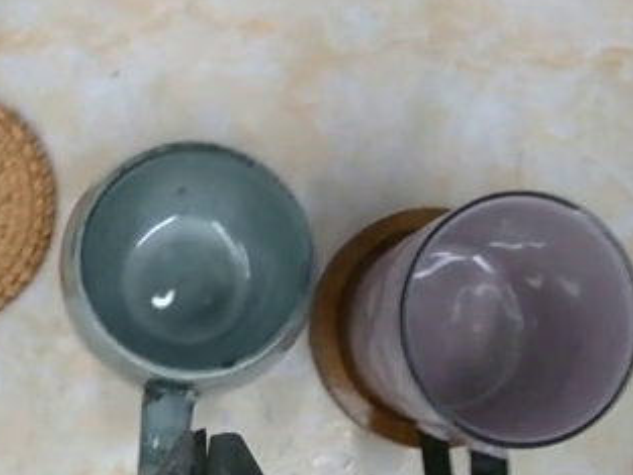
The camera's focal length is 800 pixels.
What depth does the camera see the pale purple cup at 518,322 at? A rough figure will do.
about 0.36 meters
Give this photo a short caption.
Two cups seen from above
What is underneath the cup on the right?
A round brown coaster is under it.
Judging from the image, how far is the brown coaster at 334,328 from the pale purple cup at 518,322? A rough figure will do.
about 0.08 meters
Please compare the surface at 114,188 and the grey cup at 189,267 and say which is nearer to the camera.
the surface at 114,188
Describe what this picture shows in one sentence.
Two empty cups, one grey-green and one pale purple, are seen from above on a marbled cream surface, with a brown coaster under the purple one and part of a woven mat at the left edge.
